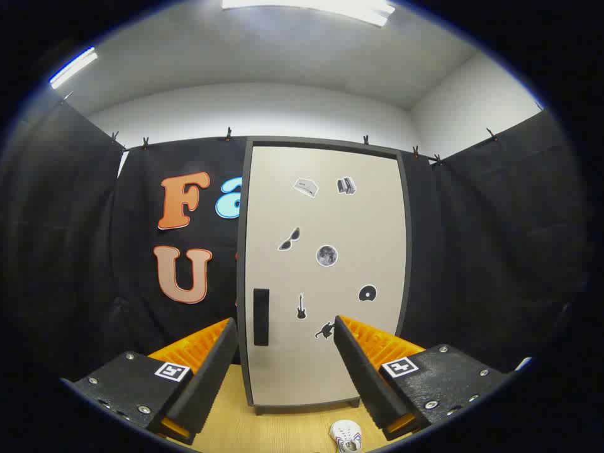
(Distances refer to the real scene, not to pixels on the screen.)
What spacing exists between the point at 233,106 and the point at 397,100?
5.327ft

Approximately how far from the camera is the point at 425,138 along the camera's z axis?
1.542 meters

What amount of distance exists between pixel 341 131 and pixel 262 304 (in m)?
1.555

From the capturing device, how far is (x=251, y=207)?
14.72 inches

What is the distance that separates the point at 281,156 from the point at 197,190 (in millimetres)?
629

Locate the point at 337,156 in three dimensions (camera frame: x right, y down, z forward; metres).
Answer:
(0.078, -0.172, 0.418)

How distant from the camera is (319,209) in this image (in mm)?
389

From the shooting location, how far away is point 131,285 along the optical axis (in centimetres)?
69.9

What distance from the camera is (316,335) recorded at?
0.350 metres

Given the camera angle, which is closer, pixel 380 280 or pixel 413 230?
pixel 380 280

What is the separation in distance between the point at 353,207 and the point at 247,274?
0.249m

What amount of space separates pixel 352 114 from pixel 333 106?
18.5cm

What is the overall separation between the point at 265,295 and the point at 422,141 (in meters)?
2.077

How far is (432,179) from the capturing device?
105.3 centimetres

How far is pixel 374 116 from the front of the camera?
5.101 feet

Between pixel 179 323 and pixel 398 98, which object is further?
pixel 398 98

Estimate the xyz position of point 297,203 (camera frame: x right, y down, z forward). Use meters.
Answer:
(-0.007, -0.050, 0.386)

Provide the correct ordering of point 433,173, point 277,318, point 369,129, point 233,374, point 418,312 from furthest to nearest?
point 369,129, point 433,173, point 418,312, point 233,374, point 277,318

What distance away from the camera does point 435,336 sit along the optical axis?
2.741 feet

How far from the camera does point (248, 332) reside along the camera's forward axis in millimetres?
341

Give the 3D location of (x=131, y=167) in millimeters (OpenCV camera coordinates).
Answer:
(-938, -398, 816)

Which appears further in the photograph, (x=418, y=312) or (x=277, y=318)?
(x=418, y=312)

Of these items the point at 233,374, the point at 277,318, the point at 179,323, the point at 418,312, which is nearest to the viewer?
the point at 277,318
